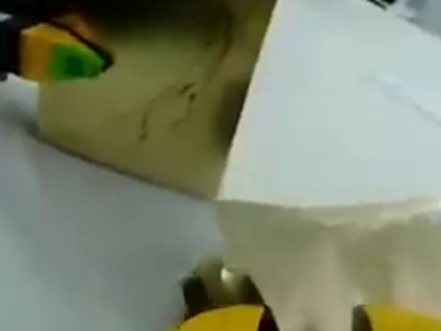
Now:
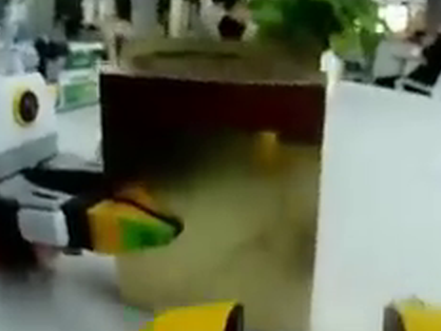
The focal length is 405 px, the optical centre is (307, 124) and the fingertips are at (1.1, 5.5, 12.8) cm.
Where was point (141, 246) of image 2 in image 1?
[67, 75]
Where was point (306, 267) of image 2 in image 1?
[227, 134]
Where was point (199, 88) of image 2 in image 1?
out of view
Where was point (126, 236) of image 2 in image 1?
[54, 61]
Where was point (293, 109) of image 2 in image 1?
out of view
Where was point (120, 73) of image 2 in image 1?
out of view
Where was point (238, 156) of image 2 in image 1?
[186, 1]
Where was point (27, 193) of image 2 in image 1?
out of view
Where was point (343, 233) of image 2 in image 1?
[271, 111]
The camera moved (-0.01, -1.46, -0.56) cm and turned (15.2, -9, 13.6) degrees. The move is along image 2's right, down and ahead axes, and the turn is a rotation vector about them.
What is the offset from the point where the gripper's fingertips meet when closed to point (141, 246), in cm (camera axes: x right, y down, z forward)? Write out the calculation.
Same point in image 1: (67, 75)
Lens distortion: too large to triangulate
Estimated depth ≈ 20.0 cm
Right of the camera ≈ -9.1 cm
Down from the camera ≈ 6.6 cm
Offset = (right, down, depth) − fingertips = (-9.1, 6.6, 20.0) − (1.1, 5.5, 12.8) = (-10.2, 1.1, 7.2) cm
Between the fingers? no
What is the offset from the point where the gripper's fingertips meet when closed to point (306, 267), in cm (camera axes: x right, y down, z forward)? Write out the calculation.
Same point in image 1: (227, 134)
Lens distortion: too large to triangulate
Estimated depth ≈ 21.2 cm
Right of the camera ≈ 0.0 cm
Down from the camera ≈ 7.8 cm
Offset = (right, down, depth) − fingertips = (0.0, 7.8, 21.2) − (1.1, 5.5, 12.8) = (-1.1, 2.3, 8.4) cm
Between the fingers? no
